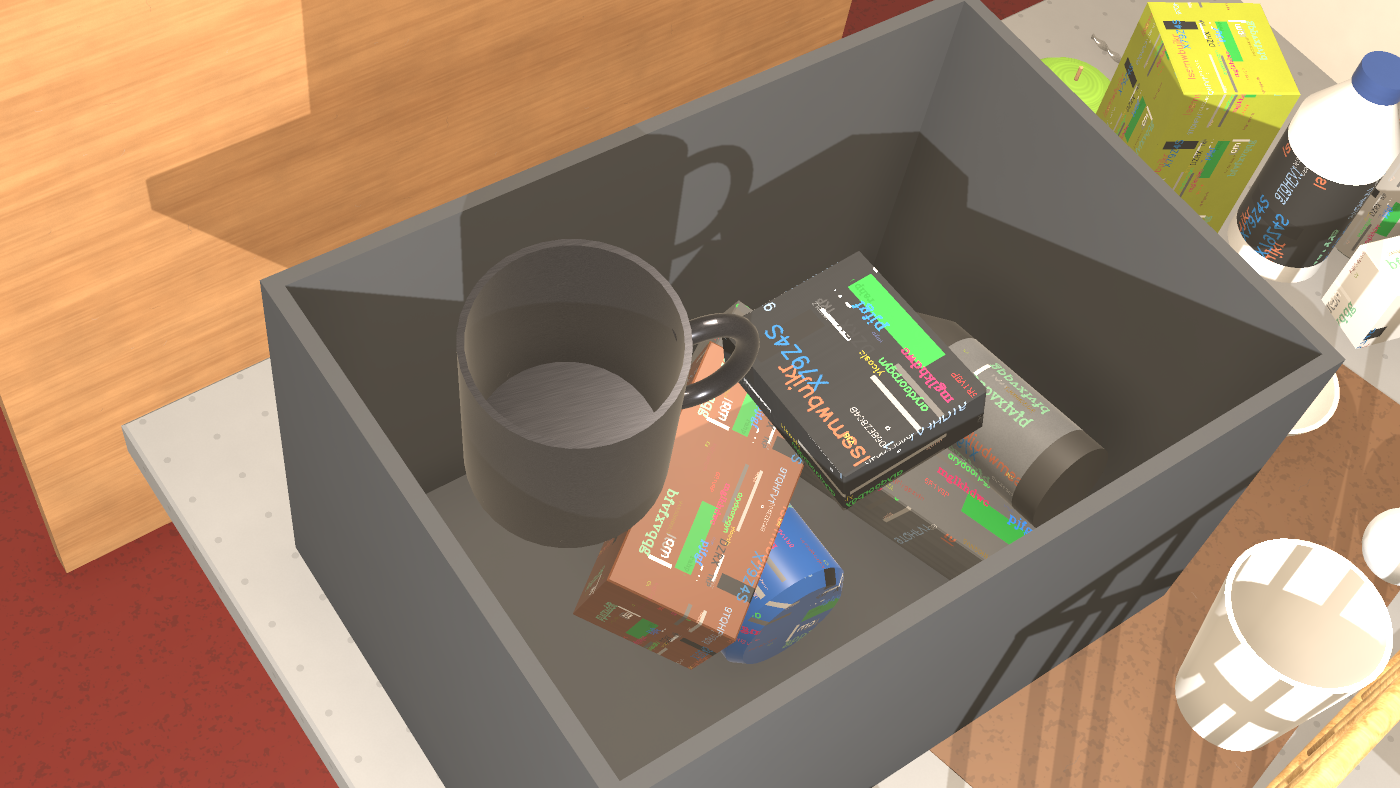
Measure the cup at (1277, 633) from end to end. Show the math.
Physical size ~ 11.2 cm
Edges: (1176, 694), (1369, 580)
Size in the image = sqrt((1369 - 1176)**2 + (694 - 580)**2) = 224 px
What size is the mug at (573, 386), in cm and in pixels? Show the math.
Physical size ~ 10.3 cm
Edges: (463, 308), (670, 455)
Size in the image = sqrt((670 - 463)**2 + (455 - 308)**2) = 254 px
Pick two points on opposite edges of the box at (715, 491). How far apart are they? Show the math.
Physical size ~ 12.3 cm
Edges: (644, 646), (756, 405)
Size in the image = sqrt((756 - 644)**2 + (646 - 405)**2) = 266 px
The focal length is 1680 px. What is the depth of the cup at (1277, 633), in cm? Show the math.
Depth = focal length * physical size / size in the image = 1680 * 11.2 / 224 = 84.0 cm
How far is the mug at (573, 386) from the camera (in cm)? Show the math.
Depth = focal length * physical size / size in the image = 1680 * 10.3 / 254 = 68.1 cm
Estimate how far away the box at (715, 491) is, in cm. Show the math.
Depth = focal length * physical size / size in the image = 1680 * 12.3 / 266 = 77.7 cm
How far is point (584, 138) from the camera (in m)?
1.485
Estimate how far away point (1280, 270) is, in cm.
103.9
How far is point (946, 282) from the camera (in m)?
0.939
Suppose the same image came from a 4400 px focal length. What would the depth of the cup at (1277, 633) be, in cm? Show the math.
Depth = focal length * physical size / size in the image = 4400 * 11.2 / 224 = 220.0 cm
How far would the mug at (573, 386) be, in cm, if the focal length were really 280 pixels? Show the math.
Depth = focal length * physical size / size in the image = 280 * 10.3 / 254 = 11.4 cm
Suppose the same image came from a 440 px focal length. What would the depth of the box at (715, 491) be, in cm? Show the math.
Depth = focal length * physical size / size in the image = 440 * 12.3 / 266 = 20.3 cm
